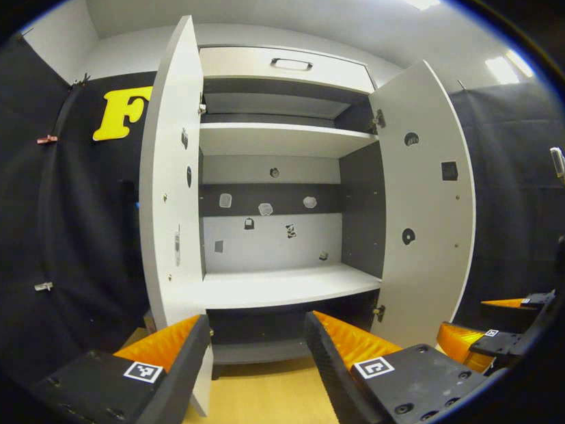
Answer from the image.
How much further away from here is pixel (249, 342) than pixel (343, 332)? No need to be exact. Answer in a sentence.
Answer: The front-to-back separation from pixel (343, 332) back to pixel (249, 342) is 37cm.
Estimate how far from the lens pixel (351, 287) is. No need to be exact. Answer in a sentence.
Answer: The distance between the lens and pixel (351, 287) is 41cm.
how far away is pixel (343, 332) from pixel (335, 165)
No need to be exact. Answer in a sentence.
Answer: The distance from pixel (335, 165) to pixel (343, 332) is 66cm.
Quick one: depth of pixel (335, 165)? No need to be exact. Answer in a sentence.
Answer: In camera coordinates, pixel (335, 165) has a depth of 69cm.
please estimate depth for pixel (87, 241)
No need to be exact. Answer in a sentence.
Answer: Along the camera's viewing axis, pixel (87, 241) is 53cm out.
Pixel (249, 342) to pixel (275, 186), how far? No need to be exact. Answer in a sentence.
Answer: The distance of pixel (249, 342) from pixel (275, 186) is about 49cm.
